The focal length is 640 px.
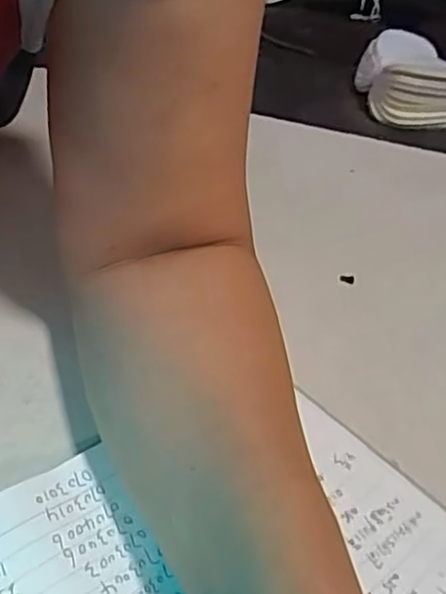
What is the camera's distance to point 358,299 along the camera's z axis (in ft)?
1.287

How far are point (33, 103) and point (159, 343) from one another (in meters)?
0.248

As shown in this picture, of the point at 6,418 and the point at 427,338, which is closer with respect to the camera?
the point at 6,418

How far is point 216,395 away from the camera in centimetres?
22.6

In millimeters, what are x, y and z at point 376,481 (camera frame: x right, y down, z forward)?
(66, 82, 287)

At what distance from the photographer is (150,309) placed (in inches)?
9.94

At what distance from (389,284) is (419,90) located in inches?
10.07

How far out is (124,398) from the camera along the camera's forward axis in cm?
24.3

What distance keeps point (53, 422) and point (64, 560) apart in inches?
2.89

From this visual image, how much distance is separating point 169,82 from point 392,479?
19.1 cm

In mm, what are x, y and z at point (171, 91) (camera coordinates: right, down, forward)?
(-20, -75, 237)

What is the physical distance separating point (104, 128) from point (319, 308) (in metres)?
0.186

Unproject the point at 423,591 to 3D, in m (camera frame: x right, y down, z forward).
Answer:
(0.075, 0.113, 0.251)

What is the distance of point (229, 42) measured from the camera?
23.9cm

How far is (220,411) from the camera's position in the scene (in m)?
0.221

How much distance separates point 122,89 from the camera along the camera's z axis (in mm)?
236

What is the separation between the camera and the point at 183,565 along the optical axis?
0.676 feet

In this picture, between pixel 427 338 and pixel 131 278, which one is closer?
pixel 131 278

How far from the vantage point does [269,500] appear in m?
0.196

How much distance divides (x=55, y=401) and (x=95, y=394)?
4.7cm
